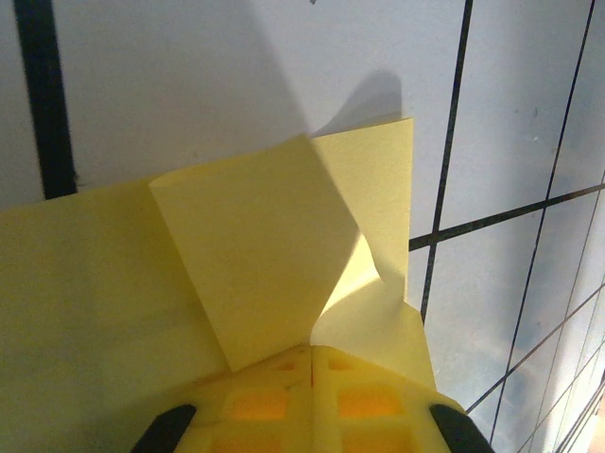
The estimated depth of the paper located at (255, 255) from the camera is 7 cm.
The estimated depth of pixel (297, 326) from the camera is 9 cm.
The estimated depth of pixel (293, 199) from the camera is 8 cm.
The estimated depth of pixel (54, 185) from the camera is 5 cm.
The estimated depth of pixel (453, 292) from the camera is 14 cm.
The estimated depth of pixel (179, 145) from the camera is 6 cm.
